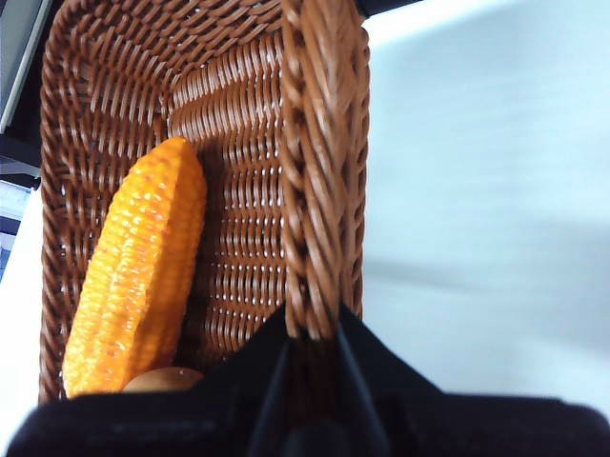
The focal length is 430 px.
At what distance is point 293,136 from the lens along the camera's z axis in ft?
0.353

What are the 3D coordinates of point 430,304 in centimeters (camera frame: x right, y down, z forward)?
(8.1, 5.3, 29.8)

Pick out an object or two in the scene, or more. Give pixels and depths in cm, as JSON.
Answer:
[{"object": "orange corn", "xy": [138, 267], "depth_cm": 19.3}, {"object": "brown wicker basket", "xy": [320, 162], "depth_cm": 10.5}, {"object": "tan potato", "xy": [162, 379], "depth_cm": 18.5}]

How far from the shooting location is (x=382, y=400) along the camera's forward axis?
76 millimetres

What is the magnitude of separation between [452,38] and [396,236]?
6.66 inches

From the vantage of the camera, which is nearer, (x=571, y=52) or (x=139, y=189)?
(x=139, y=189)

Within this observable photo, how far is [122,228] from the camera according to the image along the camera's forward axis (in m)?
0.196

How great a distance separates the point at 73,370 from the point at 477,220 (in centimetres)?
25.0

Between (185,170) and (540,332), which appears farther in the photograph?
(540,332)

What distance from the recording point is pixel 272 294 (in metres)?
0.191

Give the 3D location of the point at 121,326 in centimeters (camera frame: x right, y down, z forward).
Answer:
(-8.4, 4.4, 19.0)

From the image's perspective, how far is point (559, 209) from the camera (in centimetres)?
26.3

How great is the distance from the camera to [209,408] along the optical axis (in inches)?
2.21

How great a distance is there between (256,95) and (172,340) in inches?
4.92

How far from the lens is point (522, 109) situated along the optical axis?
296 mm

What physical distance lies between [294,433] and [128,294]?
5.09 inches

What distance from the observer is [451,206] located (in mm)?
308

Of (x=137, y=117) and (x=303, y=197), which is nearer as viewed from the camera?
(x=303, y=197)
